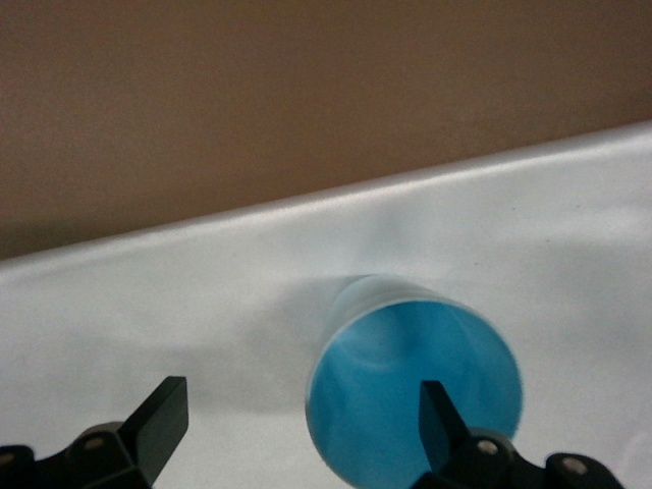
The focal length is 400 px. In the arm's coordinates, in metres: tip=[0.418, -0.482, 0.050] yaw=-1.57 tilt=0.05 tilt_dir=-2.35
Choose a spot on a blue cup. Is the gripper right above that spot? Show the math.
Blue cup: at (394, 336)
Where the gripper would land: (306, 352)
Offset right in the image ≈ 0.047 m
Offset up in the image ≈ 0.009 m
Image right, in the arm's axes = (cos(yaw), sin(yaw)) = (cos(-1.57), sin(-1.57)) = (0.001, -1.000)
Image up, in the arm's axes = (-sin(yaw), cos(yaw)) = (1.000, 0.001)
Move = offset right × image right + offset up × image up = 0.047 × (0.001, -1.000) + 0.009 × (1.000, 0.001) = (0.009, -0.047) m
Goal = tip + move = (0.418, -0.482) + (0.009, -0.047) = (0.427, -0.529) m
Distance to move = √(0.009² + (-0.047)²) = 0.048 m
Lined up (within 0.02 m)? 0.048 ≥ 0.02, so no
